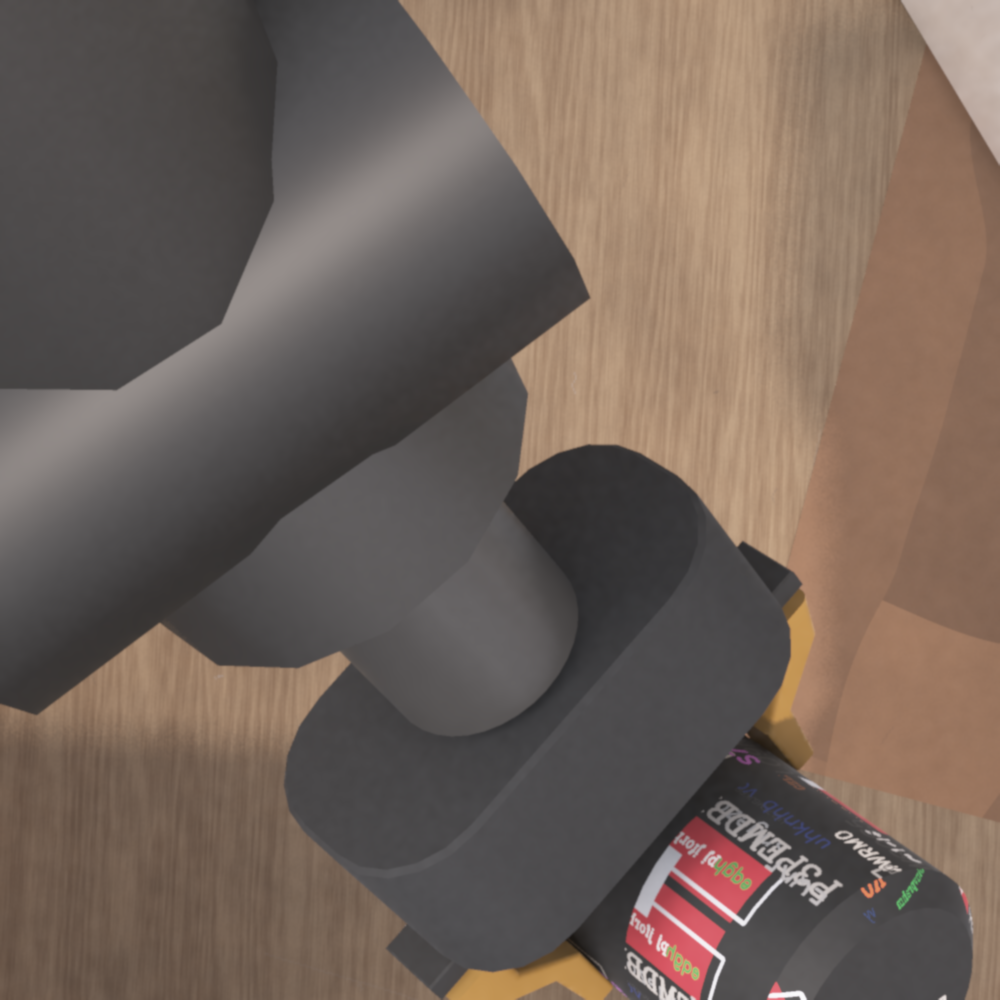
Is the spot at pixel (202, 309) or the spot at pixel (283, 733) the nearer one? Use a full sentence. Of the spot at pixel (202, 309) and the spot at pixel (283, 733), the one in front from the camera's view is the spot at pixel (202, 309).
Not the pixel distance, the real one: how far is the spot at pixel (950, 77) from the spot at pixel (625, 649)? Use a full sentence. The Euclidean distance from the spot at pixel (950, 77) to the spot at pixel (625, 649) measures 376 millimeters.
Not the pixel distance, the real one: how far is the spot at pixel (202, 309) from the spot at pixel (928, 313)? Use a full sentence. The real-world distance between the spot at pixel (202, 309) and the spot at pixel (928, 313) is approximately 488 millimeters.
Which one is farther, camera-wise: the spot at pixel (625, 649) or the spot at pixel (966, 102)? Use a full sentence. For the spot at pixel (625, 649) versus the spot at pixel (966, 102), the deeper object is the spot at pixel (966, 102).
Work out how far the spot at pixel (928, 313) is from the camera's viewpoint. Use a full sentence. The spot at pixel (928, 313) has a depth from the camera of 834 millimeters.
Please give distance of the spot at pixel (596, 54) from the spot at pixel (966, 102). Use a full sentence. Taking depth into account, the spot at pixel (596, 54) and the spot at pixel (966, 102) are 120 millimeters apart.
